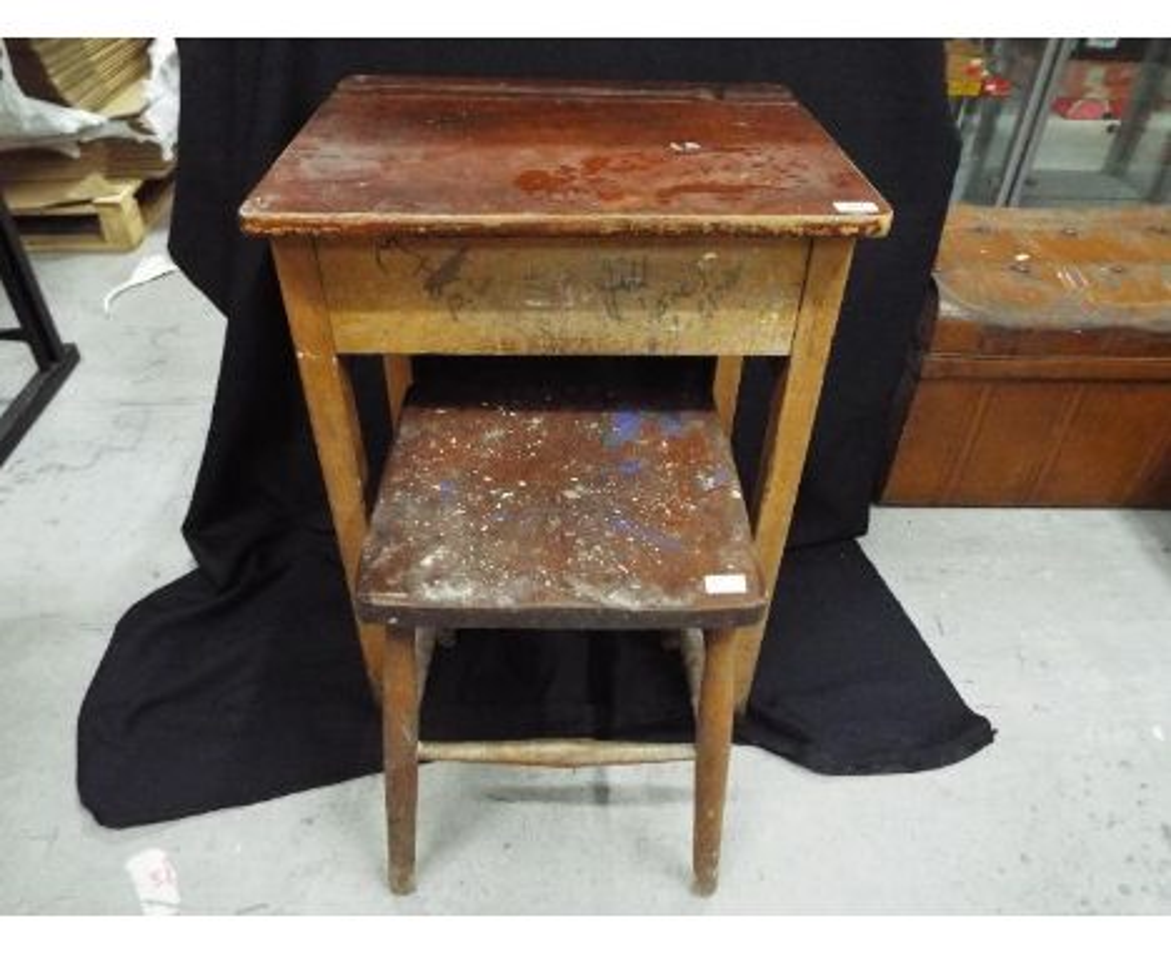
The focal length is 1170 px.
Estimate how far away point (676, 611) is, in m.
1.126
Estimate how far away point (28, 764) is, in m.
1.541
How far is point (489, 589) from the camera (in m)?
1.131
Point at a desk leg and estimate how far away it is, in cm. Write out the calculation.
Pixel: (791, 429)
Opposite edges: (736, 704), (831, 239)
Size in the image = √((831 - 736)² + (704 - 239)²) = 475 px
Real size ≈ 50.9 cm
Depth = focal length × real size / size in the image = 1170 × 50.9 / 475 = 125.4 cm
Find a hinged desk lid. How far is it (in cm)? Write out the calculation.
Pixel: (561, 161)
Opposite edges: (281, 161), (871, 186)
Size in the image = √((871 - 281)² + (186 - 161)²) = 591 px
Real size ≈ 60.3 cm
Depth = focal length × real size / size in the image = 1170 × 60.3 / 591 = 119.4 cm
